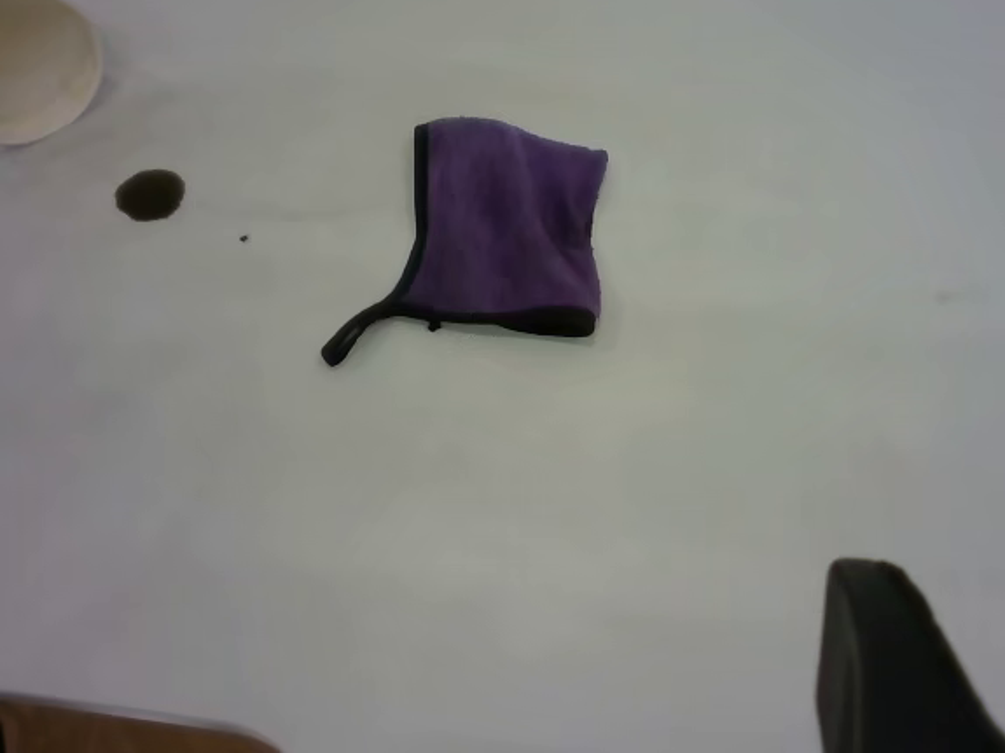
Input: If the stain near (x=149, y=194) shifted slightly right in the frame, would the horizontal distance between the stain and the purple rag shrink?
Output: yes
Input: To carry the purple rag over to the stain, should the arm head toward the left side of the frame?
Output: yes
